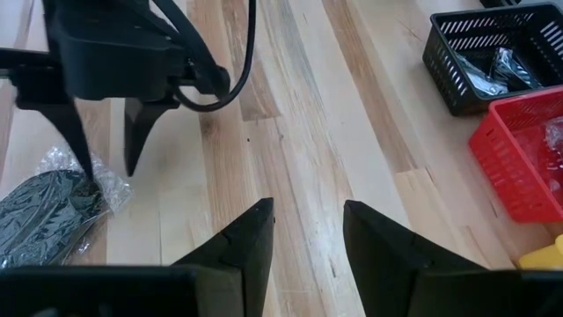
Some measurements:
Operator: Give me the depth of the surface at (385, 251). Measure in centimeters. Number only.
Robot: 7.1
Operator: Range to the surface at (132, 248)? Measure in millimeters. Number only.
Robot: 237
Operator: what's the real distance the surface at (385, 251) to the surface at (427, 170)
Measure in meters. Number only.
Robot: 0.245
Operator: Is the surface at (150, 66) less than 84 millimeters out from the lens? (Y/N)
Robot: N
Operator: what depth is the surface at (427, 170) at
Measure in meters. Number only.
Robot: 0.285
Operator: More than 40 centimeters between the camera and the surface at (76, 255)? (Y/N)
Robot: N
